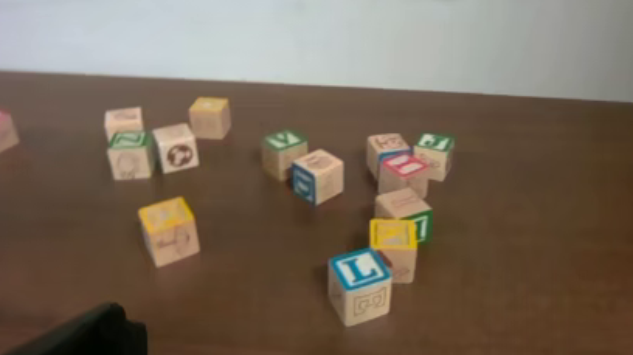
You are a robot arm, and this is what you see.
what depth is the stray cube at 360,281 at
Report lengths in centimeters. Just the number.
29.7
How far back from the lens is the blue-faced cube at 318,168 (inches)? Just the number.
15.8
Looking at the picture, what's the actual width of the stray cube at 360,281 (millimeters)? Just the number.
39
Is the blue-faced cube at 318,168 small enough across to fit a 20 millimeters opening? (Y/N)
N.
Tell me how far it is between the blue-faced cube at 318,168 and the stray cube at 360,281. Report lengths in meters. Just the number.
0.126
